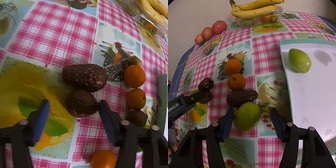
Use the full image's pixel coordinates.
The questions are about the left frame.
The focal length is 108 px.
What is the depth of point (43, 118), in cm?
9.2
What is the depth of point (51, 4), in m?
0.177
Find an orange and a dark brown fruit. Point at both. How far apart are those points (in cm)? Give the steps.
Orange: at (103, 161), depth ≈ 9.6 cm
Dark brown fruit: at (81, 103), depth ≈ 11.2 cm
Gap in the image plane ≈ 8.3 cm
Depth gap = 11.2 - 9.6 = 1.6 cm
Straight-line distance = √(gap in the image plane² + depth gap²) = √(8.3² + 1.6²) = 8.5 cm
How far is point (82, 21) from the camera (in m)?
0.184
